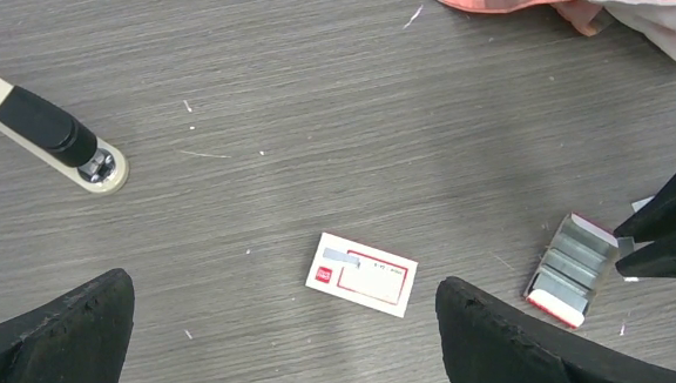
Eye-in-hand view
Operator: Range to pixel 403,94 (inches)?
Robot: 15.3 inches
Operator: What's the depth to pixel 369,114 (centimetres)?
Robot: 38.3 centimetres
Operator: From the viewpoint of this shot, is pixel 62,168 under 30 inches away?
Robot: yes
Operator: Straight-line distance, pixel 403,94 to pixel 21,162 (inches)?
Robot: 11.3 inches
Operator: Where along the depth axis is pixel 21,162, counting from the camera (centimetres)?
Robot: 35.4 centimetres
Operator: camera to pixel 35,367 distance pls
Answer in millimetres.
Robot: 84 millimetres
